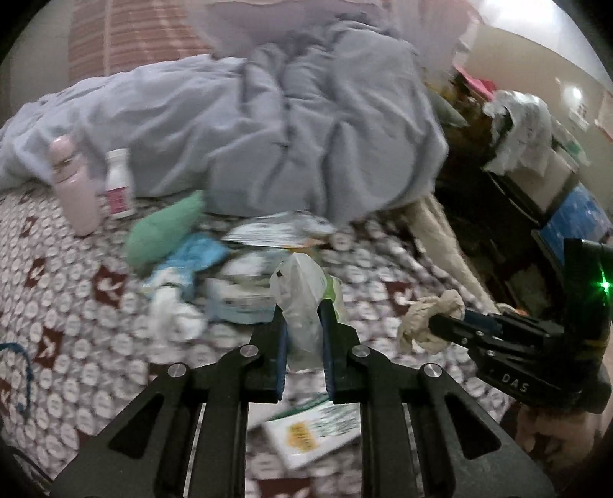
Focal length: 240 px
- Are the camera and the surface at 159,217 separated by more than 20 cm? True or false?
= true
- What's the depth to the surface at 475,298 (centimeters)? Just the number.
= 26.5
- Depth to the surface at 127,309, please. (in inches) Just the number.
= 8.5
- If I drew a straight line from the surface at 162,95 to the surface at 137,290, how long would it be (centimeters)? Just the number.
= 27.6
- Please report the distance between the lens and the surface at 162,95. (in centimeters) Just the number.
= 24.4
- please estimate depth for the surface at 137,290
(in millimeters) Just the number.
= 235
